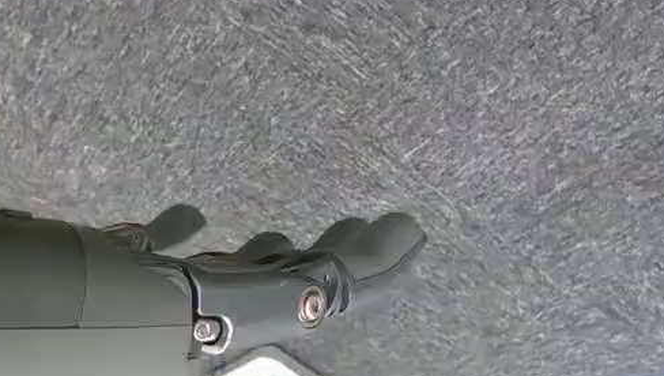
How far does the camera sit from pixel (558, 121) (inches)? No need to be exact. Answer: 29
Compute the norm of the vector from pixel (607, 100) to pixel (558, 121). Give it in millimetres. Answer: 56
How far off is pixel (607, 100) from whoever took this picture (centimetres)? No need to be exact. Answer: 71
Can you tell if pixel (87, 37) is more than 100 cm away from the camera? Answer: no
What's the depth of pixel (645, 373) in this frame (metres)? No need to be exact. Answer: 0.99
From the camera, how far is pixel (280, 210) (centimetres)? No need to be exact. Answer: 89
